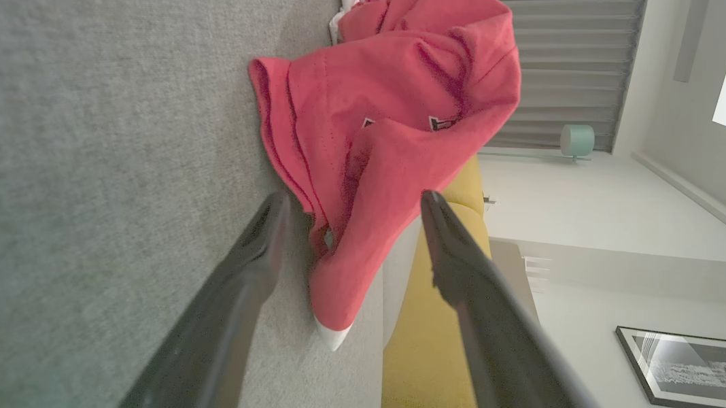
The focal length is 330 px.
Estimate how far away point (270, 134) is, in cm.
14.4
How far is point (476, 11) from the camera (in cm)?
16.6
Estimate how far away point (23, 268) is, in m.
0.075
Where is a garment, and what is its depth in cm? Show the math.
Position in the image: (395, 102)
Edges: (249, 71), (441, 190)
Size in pixels = sqrt((441 - 249)^2 + (190 - 71)^2) = 226 px
Actual size ≈ 9.6 cm
Distance = focal length * actual size / size in pixels = 330 * 9.6 / 226 = 14.0 cm
